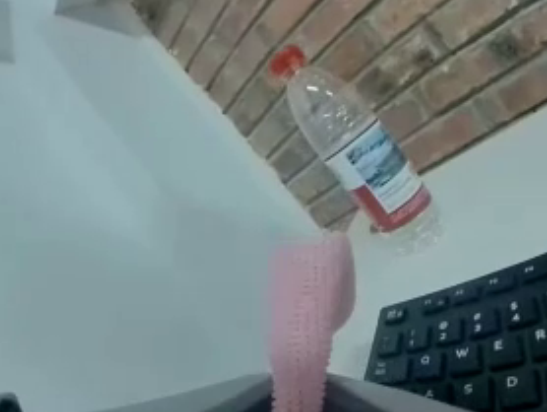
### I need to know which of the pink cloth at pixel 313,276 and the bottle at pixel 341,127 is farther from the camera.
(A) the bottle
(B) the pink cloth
(A)

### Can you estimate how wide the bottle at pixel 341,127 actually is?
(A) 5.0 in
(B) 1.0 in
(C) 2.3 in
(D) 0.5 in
(C)

